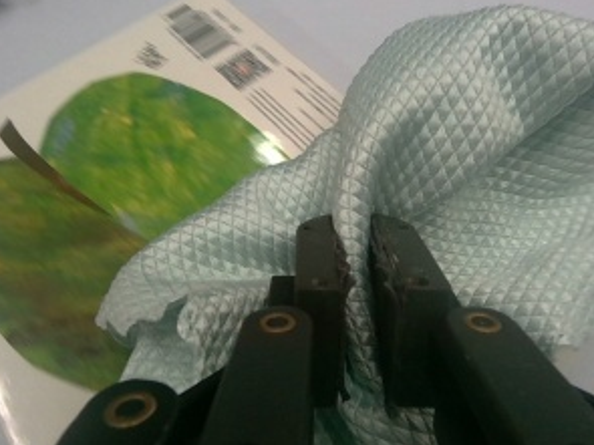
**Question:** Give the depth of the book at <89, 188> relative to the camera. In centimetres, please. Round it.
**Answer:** 13 cm

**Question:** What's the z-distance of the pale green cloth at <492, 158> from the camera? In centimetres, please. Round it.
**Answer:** 10 cm

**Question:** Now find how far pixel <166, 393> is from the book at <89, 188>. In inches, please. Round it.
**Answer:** 4 in

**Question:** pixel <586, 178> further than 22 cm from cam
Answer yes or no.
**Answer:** No

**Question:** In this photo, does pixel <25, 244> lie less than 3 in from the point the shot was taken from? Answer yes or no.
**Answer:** No

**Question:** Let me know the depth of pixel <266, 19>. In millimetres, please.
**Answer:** 189 mm

